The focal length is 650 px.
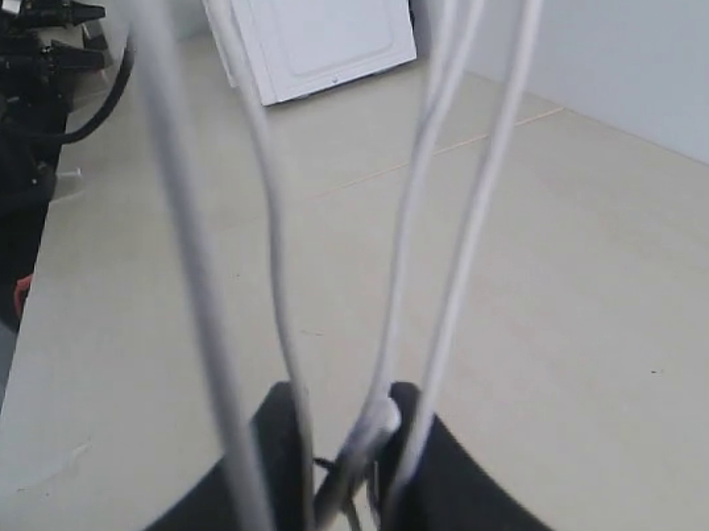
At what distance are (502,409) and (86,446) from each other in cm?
32.5

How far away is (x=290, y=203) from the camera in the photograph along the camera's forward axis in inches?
31.90

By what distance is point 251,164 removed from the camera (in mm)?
959

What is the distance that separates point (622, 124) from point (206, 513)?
0.790m

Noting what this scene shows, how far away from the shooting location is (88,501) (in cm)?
46.8

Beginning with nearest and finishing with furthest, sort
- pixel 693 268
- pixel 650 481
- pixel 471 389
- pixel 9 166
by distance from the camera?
pixel 650 481, pixel 471 389, pixel 693 268, pixel 9 166

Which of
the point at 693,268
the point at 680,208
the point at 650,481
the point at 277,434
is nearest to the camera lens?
the point at 277,434

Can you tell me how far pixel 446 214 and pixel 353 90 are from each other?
526 millimetres

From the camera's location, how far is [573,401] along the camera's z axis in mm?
445

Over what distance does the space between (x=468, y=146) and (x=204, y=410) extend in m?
0.479

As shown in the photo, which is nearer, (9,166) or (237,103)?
(9,166)

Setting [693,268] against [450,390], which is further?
[693,268]

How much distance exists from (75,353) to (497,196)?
46.0 centimetres

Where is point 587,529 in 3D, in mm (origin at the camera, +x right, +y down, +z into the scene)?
(128, 145, 368)

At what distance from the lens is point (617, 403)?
436 millimetres

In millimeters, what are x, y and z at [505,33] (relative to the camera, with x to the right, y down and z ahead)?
(213, -329, 920)

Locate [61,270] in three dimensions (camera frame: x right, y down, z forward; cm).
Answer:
(-36.3, 0.6, 80.3)

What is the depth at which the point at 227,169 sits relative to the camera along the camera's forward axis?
95.9 centimetres

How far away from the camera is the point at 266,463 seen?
3.42 inches

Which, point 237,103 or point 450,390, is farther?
point 237,103

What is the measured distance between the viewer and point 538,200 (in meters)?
0.677

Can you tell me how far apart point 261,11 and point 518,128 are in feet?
1.644

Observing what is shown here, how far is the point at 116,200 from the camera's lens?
3.157ft
